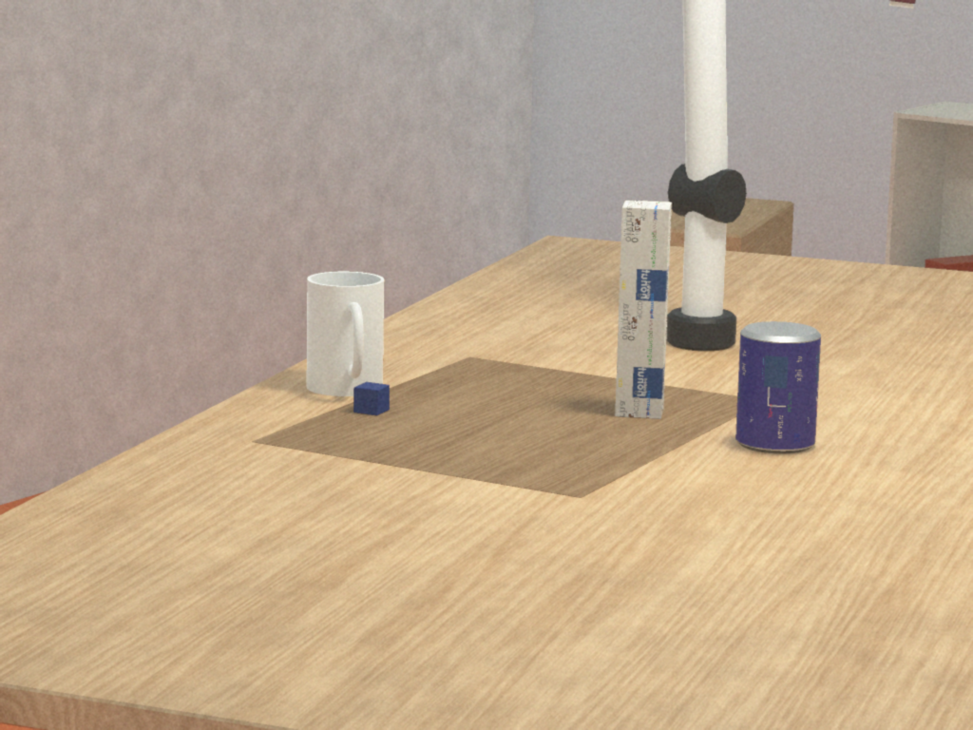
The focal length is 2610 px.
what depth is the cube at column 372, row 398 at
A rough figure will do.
about 249 cm
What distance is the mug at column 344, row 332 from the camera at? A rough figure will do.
about 256 cm
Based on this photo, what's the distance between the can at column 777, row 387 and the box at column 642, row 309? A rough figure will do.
about 18 cm
